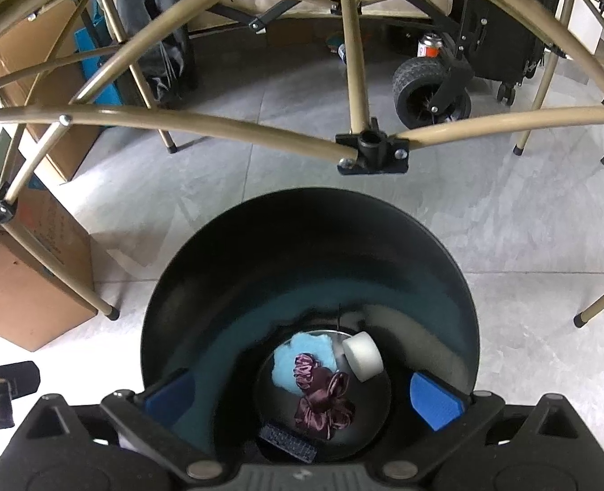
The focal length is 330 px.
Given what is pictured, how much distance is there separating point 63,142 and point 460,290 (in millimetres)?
973

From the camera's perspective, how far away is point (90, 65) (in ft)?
2.250

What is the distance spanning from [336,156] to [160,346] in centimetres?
17.5

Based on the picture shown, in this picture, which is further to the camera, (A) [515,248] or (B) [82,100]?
(A) [515,248]

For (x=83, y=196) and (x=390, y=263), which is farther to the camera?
(x=83, y=196)

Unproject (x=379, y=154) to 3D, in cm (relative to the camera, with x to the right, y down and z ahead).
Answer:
(5.0, -6.1, 21.0)

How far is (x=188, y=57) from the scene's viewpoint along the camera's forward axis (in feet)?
2.023

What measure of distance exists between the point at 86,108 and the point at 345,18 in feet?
0.748

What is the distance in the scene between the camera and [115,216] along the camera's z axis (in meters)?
0.653

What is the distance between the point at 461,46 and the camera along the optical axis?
20.44 inches

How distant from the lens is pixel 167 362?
8.33 inches

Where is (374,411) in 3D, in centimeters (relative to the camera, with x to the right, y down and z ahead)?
(9.4, 21.2, 38.4)

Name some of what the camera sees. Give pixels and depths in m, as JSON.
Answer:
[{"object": "purple satin scrunchie", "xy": [323, 401], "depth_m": 0.317}, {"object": "wheeled black cart", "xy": [433, 91], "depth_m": 0.608}, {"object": "white roll", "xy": [363, 356], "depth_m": 0.384}, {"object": "black round bin", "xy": [231, 257], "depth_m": 0.267}]

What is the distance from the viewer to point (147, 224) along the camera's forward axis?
24.59 inches

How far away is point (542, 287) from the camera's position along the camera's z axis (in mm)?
467

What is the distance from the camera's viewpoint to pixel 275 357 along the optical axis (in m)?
0.426

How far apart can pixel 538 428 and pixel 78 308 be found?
2.040ft

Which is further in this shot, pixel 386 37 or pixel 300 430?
pixel 386 37
